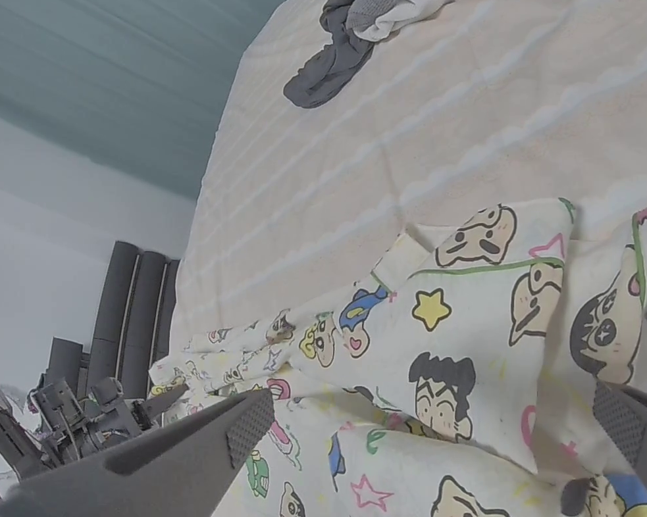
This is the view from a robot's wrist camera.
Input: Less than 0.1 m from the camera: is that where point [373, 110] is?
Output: No
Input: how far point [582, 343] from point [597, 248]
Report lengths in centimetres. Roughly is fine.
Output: Best guess: 5 cm.
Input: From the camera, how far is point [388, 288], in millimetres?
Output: The depth is 222 mm.
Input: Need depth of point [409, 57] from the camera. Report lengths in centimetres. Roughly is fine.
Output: It's roughly 32 cm from the lens.
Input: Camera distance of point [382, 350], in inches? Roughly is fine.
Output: Its depth is about 8 in.
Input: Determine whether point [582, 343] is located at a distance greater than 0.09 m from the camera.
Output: Yes
